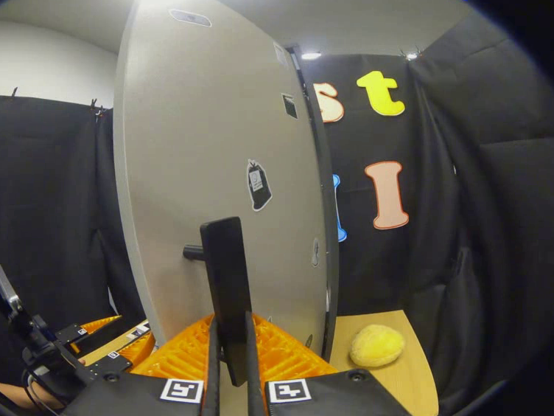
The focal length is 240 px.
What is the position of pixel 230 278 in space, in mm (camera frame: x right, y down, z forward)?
(-23, 42, 118)

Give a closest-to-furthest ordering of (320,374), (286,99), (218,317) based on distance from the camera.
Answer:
(320,374), (218,317), (286,99)

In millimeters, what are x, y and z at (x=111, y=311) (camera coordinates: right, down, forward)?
(-910, 677, 975)

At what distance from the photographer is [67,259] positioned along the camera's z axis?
2.846 ft

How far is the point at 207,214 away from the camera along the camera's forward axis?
146 millimetres

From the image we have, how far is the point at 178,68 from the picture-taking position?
0.424 ft

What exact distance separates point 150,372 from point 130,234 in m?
0.07

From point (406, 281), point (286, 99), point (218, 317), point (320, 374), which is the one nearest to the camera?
point (320, 374)

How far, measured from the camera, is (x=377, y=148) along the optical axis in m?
0.84

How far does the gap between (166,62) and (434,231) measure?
97.2cm

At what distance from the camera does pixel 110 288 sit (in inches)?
39.64

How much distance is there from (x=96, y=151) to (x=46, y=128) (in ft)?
1.70

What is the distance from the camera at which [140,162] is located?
0.338ft

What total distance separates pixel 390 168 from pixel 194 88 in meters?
0.85

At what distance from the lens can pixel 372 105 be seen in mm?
834

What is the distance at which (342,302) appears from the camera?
877mm

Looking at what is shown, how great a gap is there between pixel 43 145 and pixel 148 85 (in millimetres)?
1658

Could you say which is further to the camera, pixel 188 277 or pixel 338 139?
pixel 338 139

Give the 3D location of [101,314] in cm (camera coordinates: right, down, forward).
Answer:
(-93.7, 67.7, 90.6)

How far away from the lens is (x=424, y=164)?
0.79 m

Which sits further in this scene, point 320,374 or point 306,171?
point 306,171

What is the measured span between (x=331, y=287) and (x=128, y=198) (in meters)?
0.39

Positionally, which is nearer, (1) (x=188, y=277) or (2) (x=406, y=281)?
(1) (x=188, y=277)
